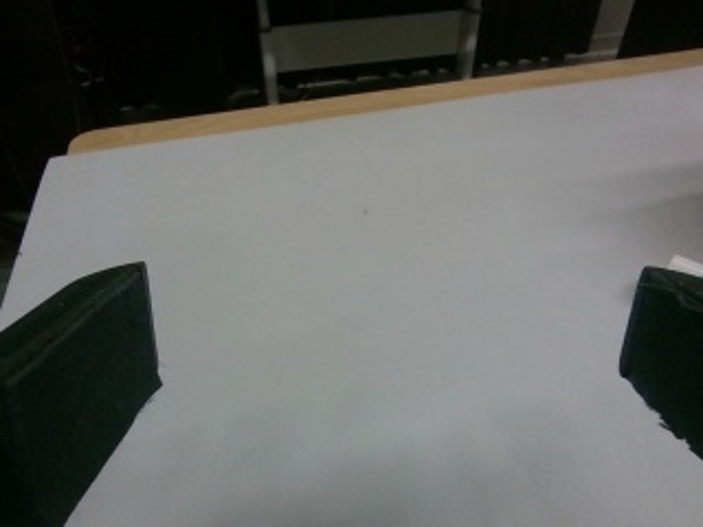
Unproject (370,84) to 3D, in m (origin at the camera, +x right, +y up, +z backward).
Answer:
(0.083, 0.801, -2.131)

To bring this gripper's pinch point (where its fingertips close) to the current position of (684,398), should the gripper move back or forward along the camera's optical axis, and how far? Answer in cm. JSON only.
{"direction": "back", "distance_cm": 4.2}

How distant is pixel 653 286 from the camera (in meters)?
0.075

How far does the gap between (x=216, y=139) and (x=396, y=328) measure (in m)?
0.246

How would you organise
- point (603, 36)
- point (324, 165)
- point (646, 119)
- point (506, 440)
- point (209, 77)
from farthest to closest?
point (603, 36) > point (209, 77) > point (646, 119) > point (324, 165) > point (506, 440)

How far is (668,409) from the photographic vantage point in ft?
0.245

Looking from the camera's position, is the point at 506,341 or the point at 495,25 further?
the point at 495,25

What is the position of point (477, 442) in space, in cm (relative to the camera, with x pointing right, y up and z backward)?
(4.8, -6.8, -18.2)

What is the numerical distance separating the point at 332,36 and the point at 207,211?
1549 millimetres

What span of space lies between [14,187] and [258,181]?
1294 millimetres

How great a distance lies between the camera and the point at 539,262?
265mm

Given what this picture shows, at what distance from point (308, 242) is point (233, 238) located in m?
0.046

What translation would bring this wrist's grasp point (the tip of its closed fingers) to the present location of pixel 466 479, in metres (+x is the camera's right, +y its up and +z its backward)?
(0.034, -0.070, -0.058)

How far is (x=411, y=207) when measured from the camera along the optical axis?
0.308 meters

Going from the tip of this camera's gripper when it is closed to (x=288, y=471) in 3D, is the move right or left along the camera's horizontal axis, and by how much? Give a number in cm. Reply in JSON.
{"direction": "left", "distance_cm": 3.0}

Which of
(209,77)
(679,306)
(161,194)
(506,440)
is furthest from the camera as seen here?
(209,77)

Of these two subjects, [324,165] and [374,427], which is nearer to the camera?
[374,427]

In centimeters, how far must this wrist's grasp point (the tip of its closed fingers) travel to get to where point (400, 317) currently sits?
12.3

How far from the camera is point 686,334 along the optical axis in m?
0.070

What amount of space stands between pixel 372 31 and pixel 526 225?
1591 mm

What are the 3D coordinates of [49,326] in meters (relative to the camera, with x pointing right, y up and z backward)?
(-0.042, -0.009, -0.064)

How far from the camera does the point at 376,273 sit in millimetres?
259

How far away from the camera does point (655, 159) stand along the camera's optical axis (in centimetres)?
35.7

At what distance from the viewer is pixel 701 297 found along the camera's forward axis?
7.0 cm

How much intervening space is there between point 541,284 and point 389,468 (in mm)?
131

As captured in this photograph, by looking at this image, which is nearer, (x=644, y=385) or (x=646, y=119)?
(x=644, y=385)

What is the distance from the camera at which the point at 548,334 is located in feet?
0.736
